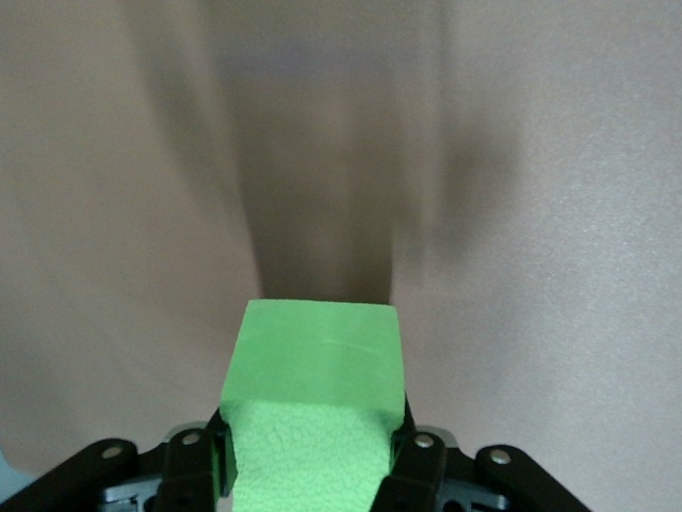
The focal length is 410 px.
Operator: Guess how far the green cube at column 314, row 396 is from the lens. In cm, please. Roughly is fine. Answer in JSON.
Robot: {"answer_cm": 12}
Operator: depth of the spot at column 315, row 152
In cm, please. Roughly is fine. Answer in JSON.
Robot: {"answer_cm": 16}
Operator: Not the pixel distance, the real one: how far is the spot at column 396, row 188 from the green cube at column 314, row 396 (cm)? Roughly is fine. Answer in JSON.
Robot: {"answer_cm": 8}
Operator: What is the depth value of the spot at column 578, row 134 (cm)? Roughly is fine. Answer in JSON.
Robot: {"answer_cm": 13}
